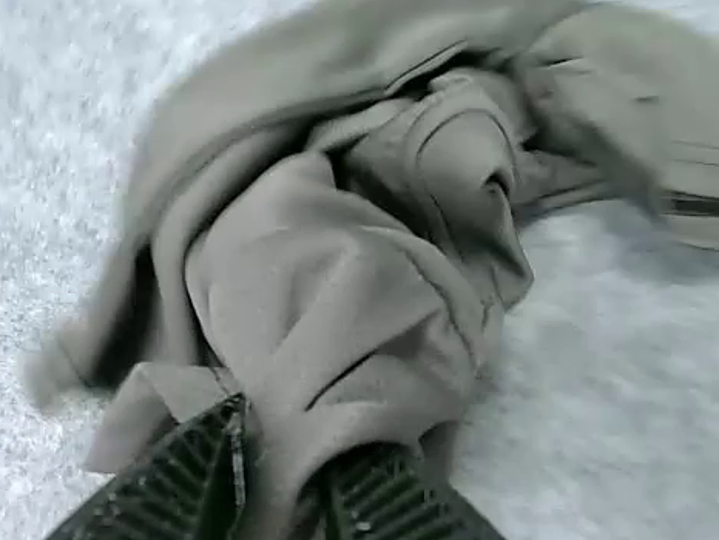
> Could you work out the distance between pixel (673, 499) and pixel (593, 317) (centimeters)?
6.8
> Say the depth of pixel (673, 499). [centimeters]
24.8
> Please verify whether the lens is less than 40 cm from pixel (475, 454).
Yes
